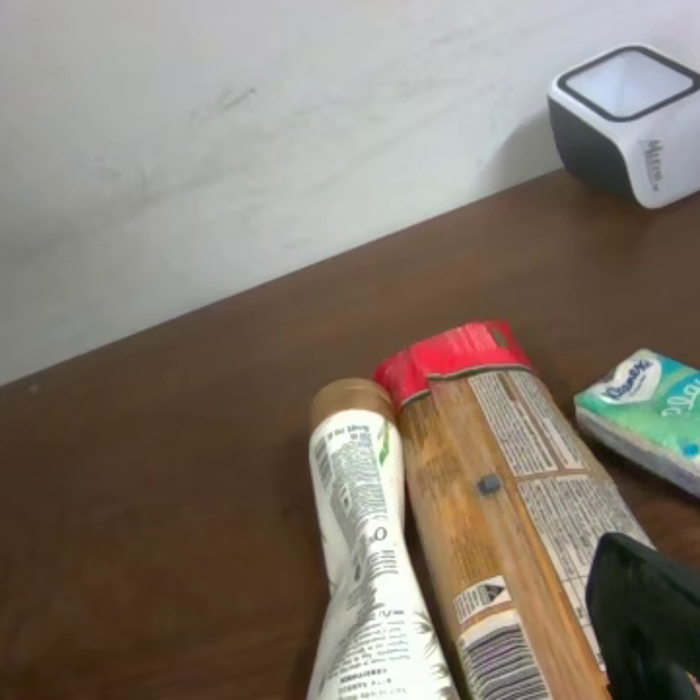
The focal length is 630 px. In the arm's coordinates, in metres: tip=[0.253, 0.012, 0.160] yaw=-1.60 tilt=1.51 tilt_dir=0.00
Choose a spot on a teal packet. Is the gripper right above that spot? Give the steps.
Teal packet: pixel (699, 426)
Going straight down, the gripper lands: below the image
Offset right in the image ~ 0.126 m
Offset up in the image ~ 0.140 m
Image right, in the arm's axes = (cos(yaw), sin(yaw)) = (cos(-1.60), sin(-1.60)) = (-0.029, -1.000)
Image up, in the arm's axes = (-sin(yaw), cos(yaw)) = (1.000, -0.029)
Move = offset right * image right + offset up * image up = 0.126 * (-0.029, -1.000) + 0.140 * (1.000, -0.029) = (0.136, -0.130) m
Target = tip + move = (0.253, 0.012) + (0.136, -0.130) = (0.389, -0.118) m
Length of the move = sqrt(0.136**2 + (-0.130)**2) = 0.188 m
Lined up (within 0.02 m)? 0.188 >= 0.02, so no
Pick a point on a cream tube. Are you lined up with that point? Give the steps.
Cream tube: pixel (380, 652)
Going straight down, the gripper lands: below the image
Offset right in the image ~ -0.015 m
Offset up in the image ~ 0.071 m
Image right, in the arm's axes = (cos(yaw), sin(yaw)) = (cos(-1.60), sin(-1.60)) = (-0.029, -1.000)
Image up, in the arm's axes = (-sin(yaw), cos(yaw)) = (1.000, -0.029)
Move = offset right * image right + offset up * image up = -0.015 * (-0.029, -1.000) + 0.071 * (1.000, -0.029) = (0.071, 0.013) m
Target = tip + move = (0.253, 0.012) + (0.071, 0.013) = (0.324, 0.025) m
Length of the move = sqrt(0.071**2 + 0.013**2) = 0.072 m
Lined up (within 0.02 m)? 0.072 >= 0.02, so no
